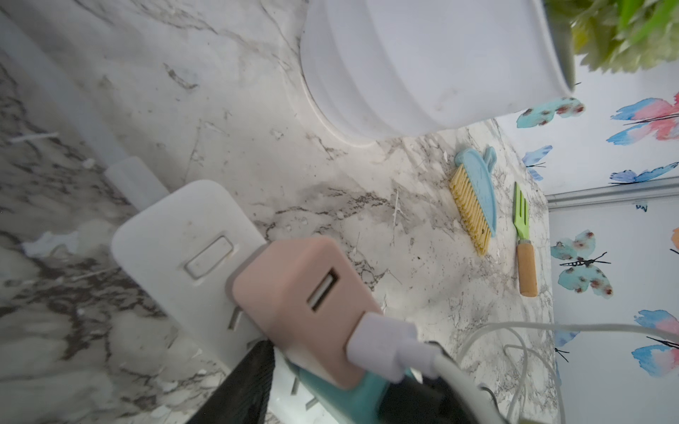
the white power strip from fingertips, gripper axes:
5.5 cm to the left, 4.2 cm up and 0.6 cm forward.
